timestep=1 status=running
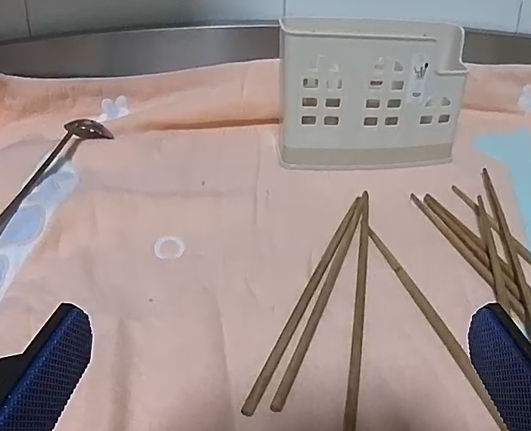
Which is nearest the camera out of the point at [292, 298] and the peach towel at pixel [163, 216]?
Between the point at [292, 298] and the peach towel at pixel [163, 216], the one more in the foreground is the point at [292, 298].

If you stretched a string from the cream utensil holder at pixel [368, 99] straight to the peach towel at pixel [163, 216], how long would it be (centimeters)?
Straight-line distance, the cream utensil holder at pixel [368, 99] to the peach towel at pixel [163, 216]: 22.0 cm.

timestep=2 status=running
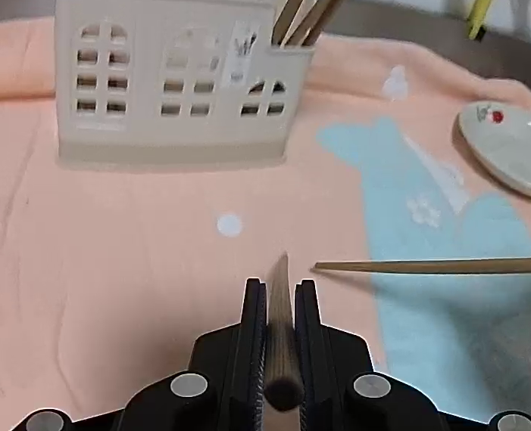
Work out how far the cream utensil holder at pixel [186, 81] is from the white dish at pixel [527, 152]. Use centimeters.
The cream utensil holder at pixel [186, 81] and the white dish at pixel [527, 152] are 42.2 cm apart.

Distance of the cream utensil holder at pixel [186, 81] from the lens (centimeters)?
From the lens, the cream utensil holder at pixel [186, 81] is about 31.2 cm away.

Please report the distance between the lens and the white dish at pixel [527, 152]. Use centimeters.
Along the camera's viewing axis, the white dish at pixel [527, 152] is 50.4 cm out.

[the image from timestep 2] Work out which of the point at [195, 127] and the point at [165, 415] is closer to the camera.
Of the point at [195, 127] and the point at [165, 415], the one in front from the camera's view is the point at [165, 415].

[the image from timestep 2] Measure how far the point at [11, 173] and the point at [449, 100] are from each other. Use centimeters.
Going straight from the point at [11, 173] to the point at [449, 100] covers 48.6 cm.

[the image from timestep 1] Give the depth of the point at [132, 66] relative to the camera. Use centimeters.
Looking through the camera, the point at [132, 66] is about 53.0 cm away.

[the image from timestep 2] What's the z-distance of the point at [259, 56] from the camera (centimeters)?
Measured from the camera, the point at [259, 56] is 31.7 cm away.

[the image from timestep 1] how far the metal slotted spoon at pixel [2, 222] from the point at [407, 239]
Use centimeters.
The point at [407, 239] lies at a distance from the metal slotted spoon at pixel [2, 222] of about 36.2 cm.

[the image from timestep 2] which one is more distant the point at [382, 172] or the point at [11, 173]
Of the point at [382, 172] and the point at [11, 173], the more remote from the camera is the point at [382, 172].

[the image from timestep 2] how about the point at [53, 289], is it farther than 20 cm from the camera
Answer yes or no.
yes

